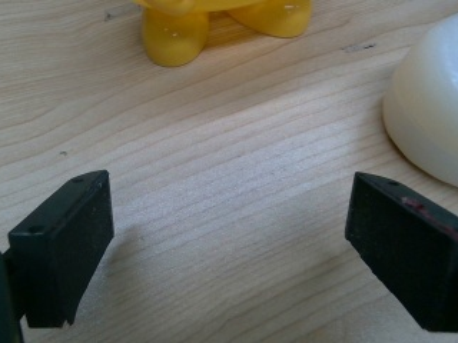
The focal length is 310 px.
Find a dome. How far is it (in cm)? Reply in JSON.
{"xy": [451, 100], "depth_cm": 9.9}
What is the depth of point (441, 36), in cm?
10.8
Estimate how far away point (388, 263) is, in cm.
7.5
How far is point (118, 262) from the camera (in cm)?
10.4
